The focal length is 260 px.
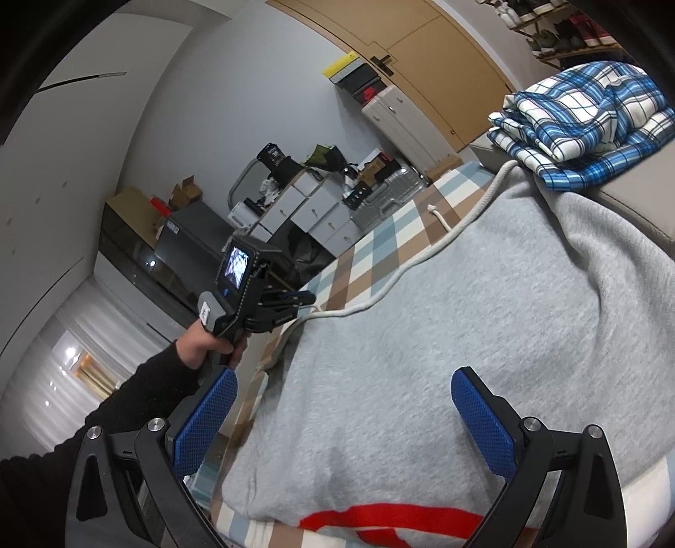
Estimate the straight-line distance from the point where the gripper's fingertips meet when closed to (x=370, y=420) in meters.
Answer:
0.067

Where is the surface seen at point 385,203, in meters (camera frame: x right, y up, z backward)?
(0.236, 0.514, -1.409)

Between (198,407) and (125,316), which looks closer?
(198,407)

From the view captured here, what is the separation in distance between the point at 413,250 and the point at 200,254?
1918 mm

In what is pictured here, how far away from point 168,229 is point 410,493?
7.378ft

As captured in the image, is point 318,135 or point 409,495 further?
point 318,135

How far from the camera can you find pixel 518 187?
0.203 metres

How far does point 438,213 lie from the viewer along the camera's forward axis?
42.7cm

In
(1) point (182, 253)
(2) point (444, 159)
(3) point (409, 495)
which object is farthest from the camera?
(1) point (182, 253)

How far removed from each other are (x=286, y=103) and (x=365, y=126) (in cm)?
65.1

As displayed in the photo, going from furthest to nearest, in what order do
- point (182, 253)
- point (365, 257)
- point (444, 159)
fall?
point (182, 253) > point (444, 159) > point (365, 257)

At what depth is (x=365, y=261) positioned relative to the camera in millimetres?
553

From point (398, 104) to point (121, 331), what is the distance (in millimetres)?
3382

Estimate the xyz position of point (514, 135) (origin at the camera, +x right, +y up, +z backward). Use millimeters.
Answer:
(194, 180, -208)

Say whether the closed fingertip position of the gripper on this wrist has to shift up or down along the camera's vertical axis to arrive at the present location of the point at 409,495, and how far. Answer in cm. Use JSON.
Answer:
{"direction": "down", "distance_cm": 8.7}

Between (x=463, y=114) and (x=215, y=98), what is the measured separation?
1.993 metres

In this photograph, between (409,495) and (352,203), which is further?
(352,203)

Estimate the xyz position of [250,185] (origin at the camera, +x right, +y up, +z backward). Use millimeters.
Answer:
(-773, 898, -1934)

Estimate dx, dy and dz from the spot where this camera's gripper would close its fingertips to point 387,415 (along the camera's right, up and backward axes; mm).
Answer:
(28, -45, -29)

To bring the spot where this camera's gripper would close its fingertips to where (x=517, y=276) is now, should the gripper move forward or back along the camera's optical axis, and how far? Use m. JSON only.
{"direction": "forward", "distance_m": 0.033}

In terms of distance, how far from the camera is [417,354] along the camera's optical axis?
7.03 inches

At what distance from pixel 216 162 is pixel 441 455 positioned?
7.953 ft

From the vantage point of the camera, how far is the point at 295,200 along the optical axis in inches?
65.00

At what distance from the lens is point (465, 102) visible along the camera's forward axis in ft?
4.722

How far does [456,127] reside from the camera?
1.587 meters

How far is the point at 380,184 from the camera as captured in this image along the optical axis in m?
1.393

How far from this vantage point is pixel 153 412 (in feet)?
0.870
